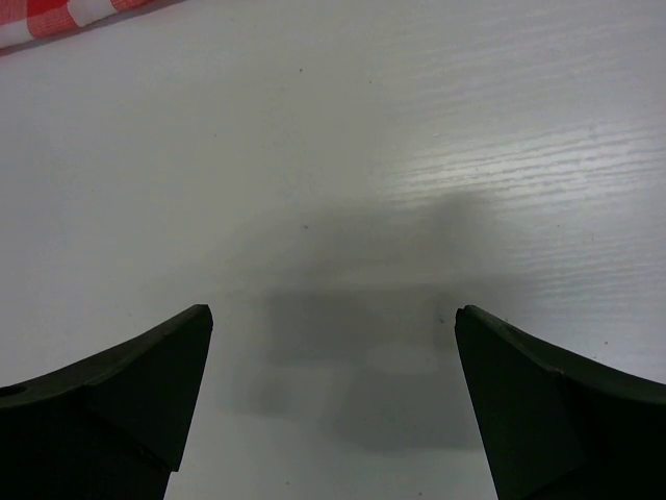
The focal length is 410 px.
Compared with point (186, 466), is point (590, 225) farther from the camera? Return a boolean.
=> False
Can you tell me whether point (95, 298) or point (425, 109) is closer to the camera?
=> point (425, 109)
distance from camera to point (500, 217) (cm)?
=> 17.7
Camera-to-point (567, 90) range (cm)?
=> 16.6
How far off is point (590, 225) from point (95, 298) (cm)?
=> 26.0
camera to point (519, 132) distance pls
In cm, please.
=> 17.2
